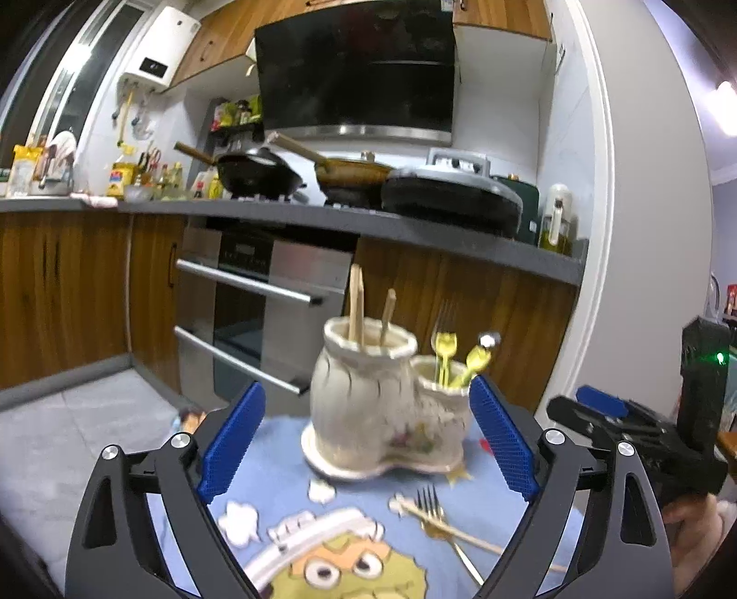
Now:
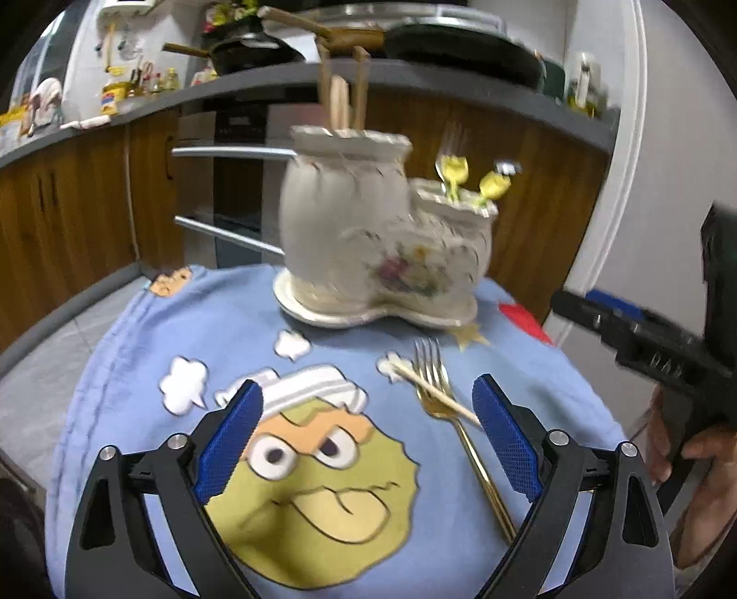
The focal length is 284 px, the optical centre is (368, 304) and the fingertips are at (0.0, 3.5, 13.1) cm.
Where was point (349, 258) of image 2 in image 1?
[370, 435]
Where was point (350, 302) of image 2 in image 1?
[367, 462]
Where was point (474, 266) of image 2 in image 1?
[461, 430]
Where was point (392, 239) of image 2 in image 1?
[402, 421]
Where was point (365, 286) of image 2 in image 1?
[379, 450]
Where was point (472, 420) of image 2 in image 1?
[463, 538]
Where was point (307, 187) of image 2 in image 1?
[341, 388]
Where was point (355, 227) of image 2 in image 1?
[376, 416]
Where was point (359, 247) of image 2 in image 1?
[378, 430]
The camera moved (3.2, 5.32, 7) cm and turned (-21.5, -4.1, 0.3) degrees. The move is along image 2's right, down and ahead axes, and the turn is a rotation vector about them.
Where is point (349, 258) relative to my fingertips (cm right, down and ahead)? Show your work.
Match in image 1: (370, 435)
Lens distortion: too large to triangulate
Depth ≈ 18.3 cm
Right of the camera = (x − centre x) × depth / focal length = (349 − 368) × 18.3 / 284 = -1.2 cm
Down from the camera = (y − centre y) × depth / focal length = (258 − 304) × 18.3 / 284 = -3.0 cm
From the fingertips = (right, down, depth) − fingertips = (-1.2, -3.0, 18.3) − (0.0, 3.5, 13.1) = (-1.2, -6.5, 5.2) cm
Between the fingers? no
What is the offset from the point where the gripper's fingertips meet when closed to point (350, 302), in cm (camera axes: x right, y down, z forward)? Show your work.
Match in image 1: (367, 462)
Lens distortion: too large to triangulate
Depth ≈ 21.4 cm
Right of the camera = (x − centre x) × depth / focal length = (350 − 368) × 21.4 / 284 = -1.4 cm
Down from the camera = (y − centre y) × depth / focal length = (302 − 304) × 21.4 / 284 = -0.2 cm
From the fingertips = (right, down, depth) − fingertips = (-1.4, -0.2, 21.4) − (0.0, 3.5, 13.1) = (-1.4, -3.7, 8.3) cm
Between the fingers? no
